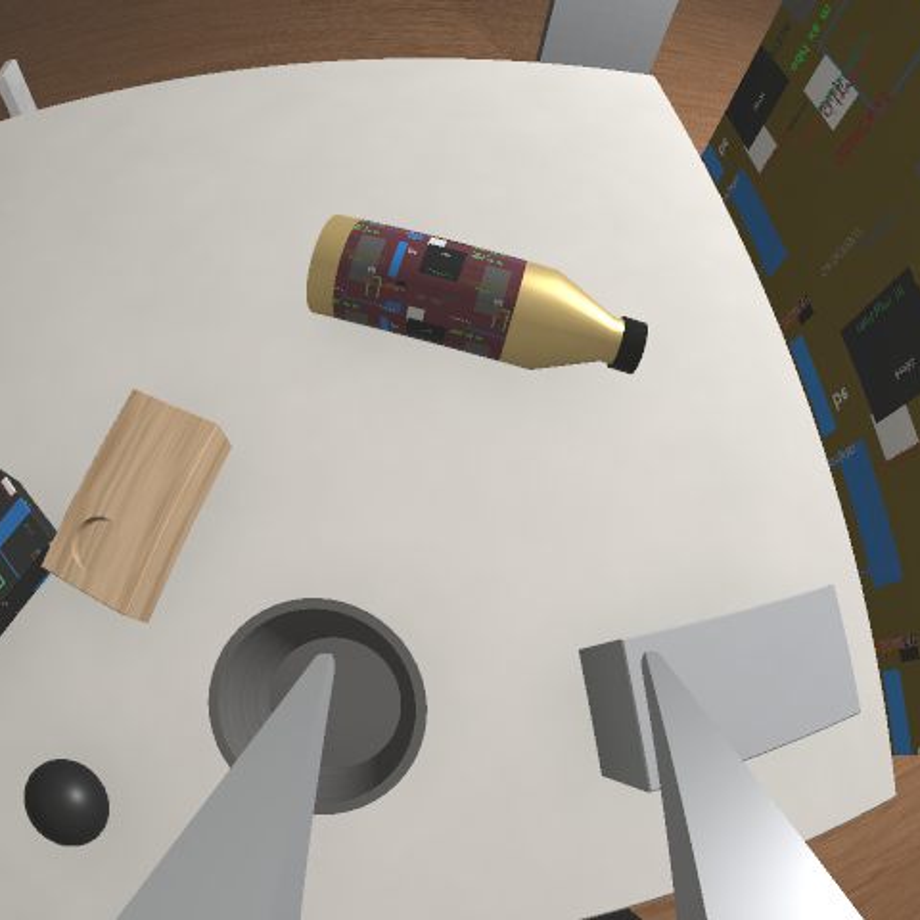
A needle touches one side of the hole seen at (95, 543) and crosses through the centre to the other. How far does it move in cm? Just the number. 2.7
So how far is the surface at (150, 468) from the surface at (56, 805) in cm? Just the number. 16.5
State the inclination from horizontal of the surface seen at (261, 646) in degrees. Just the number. 86
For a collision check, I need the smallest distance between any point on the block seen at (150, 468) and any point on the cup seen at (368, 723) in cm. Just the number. 6.5
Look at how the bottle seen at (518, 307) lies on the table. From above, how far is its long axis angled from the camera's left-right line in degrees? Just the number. 14
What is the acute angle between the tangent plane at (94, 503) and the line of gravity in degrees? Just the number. 90
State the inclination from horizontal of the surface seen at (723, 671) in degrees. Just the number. 0
